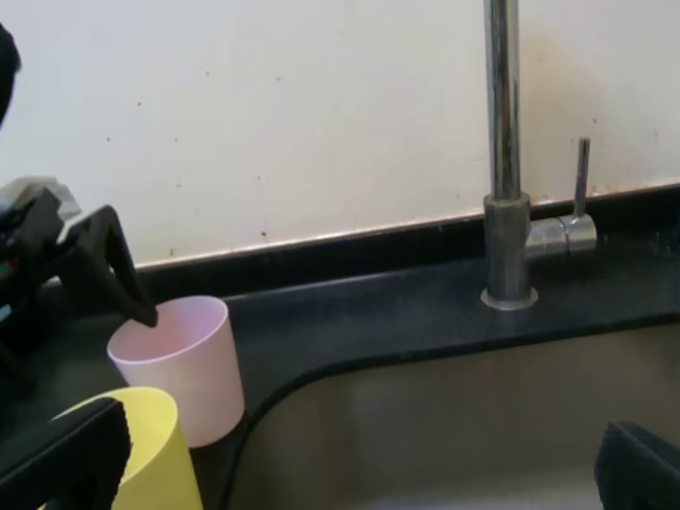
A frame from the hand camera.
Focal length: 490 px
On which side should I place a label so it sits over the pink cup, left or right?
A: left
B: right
A
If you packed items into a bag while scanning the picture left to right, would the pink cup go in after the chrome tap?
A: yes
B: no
B
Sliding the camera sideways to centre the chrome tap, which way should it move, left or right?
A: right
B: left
A
